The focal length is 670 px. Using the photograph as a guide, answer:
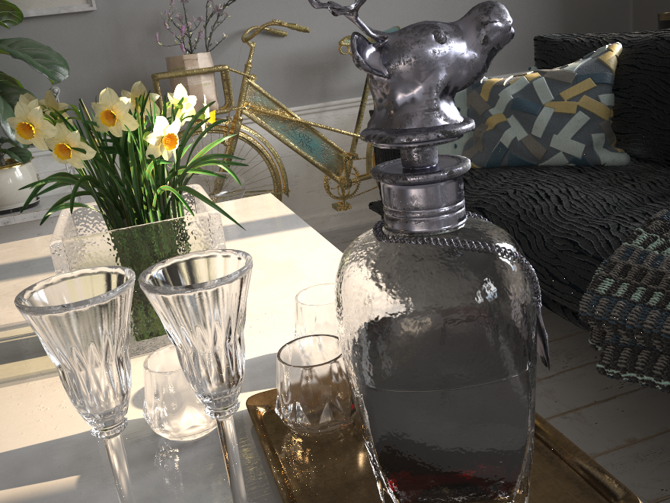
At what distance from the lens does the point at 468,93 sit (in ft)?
7.31

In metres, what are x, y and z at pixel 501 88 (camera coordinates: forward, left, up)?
(2.13, -0.53, 0.52)

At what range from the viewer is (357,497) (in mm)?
572

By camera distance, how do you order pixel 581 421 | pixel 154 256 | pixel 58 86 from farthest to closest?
pixel 58 86
pixel 581 421
pixel 154 256

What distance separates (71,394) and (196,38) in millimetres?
2549

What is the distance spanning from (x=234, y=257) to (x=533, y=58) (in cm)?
314

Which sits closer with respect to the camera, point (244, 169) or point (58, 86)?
point (58, 86)

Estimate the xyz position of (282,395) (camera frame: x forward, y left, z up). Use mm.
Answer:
(653, 51, -137)

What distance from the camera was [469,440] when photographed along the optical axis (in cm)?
47

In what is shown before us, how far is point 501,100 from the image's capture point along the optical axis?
2113mm

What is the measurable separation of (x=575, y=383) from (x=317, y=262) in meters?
0.84

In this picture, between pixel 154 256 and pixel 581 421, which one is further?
pixel 581 421

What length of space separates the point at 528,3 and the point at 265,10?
1.31m

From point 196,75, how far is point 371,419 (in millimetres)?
2334

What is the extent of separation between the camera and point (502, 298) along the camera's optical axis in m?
0.44

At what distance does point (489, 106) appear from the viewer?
7.07ft

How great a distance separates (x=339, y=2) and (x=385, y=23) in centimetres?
24

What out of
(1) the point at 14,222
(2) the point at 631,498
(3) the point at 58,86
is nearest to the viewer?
(2) the point at 631,498

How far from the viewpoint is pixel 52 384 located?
2.80ft

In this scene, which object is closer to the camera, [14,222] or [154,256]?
[154,256]

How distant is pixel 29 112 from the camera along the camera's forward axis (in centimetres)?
78

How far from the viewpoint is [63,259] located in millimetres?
832

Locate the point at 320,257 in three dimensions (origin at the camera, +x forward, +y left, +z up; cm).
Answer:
(120, 3, -1)
